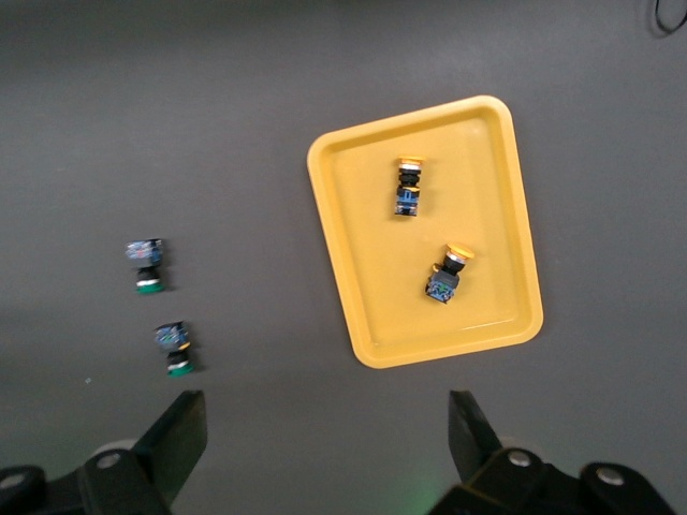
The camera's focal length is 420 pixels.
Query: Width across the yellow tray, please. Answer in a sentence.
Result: The yellow tray measures 266 mm across.
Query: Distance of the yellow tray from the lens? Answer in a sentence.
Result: From where the picture was taken, the yellow tray is about 593 mm away.
